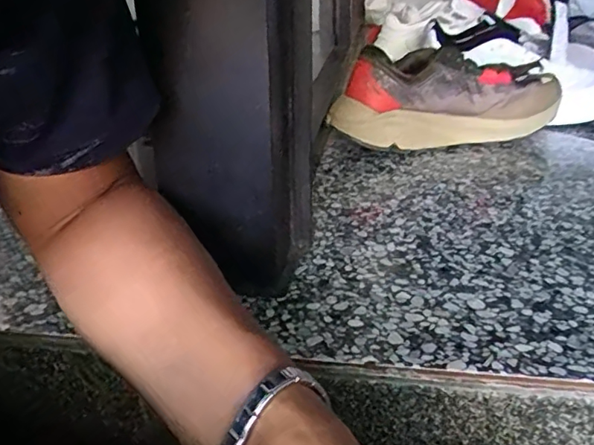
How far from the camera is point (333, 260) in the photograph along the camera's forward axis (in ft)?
1.366

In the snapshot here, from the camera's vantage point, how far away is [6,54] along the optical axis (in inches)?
8.64

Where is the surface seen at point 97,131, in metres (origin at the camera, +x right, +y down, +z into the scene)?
(-0.101, -0.046, 0.278)

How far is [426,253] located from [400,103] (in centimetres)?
25.7

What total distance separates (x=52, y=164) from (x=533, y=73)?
64.1 centimetres

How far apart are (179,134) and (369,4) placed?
1.621m

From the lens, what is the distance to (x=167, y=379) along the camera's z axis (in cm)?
24.8

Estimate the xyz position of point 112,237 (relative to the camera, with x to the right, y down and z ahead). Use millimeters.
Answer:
(-104, 9, 309)

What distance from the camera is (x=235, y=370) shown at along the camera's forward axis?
222mm

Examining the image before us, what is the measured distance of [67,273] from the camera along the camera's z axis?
315 millimetres

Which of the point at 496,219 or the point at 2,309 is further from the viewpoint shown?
the point at 496,219

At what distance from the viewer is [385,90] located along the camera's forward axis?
1.983 feet

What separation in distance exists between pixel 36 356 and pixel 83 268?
0.078 meters

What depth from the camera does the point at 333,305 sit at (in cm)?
36.1

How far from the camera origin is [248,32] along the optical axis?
0.309m

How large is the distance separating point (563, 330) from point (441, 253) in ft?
0.370

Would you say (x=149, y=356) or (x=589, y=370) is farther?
(x=589, y=370)

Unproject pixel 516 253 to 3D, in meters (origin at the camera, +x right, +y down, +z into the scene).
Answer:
(0.171, 0.024, 0.425)

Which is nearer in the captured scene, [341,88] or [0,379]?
[0,379]

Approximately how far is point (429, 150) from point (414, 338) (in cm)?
35.8

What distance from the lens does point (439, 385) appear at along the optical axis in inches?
11.98

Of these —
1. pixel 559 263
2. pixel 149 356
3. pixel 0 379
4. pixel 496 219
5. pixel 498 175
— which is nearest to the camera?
pixel 149 356

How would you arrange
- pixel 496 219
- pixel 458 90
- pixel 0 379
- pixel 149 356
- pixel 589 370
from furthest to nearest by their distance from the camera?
pixel 458 90
pixel 496 219
pixel 0 379
pixel 589 370
pixel 149 356
